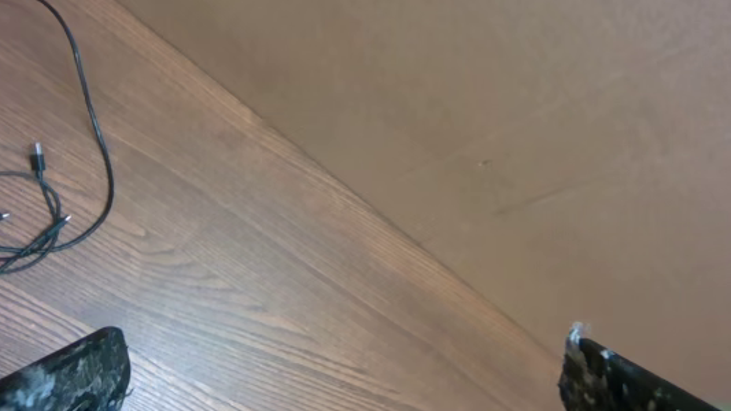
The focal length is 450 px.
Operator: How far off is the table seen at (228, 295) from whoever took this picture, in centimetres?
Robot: 57.4 centimetres
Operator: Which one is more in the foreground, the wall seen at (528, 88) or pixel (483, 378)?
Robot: the wall seen at (528, 88)
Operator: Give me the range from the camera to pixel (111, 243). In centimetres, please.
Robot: 50.6 centimetres
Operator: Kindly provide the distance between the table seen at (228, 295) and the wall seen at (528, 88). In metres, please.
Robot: 0.451 metres
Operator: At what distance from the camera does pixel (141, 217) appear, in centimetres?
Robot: 53.6 centimetres
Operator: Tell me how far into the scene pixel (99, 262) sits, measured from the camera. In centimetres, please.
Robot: 49.2 centimetres
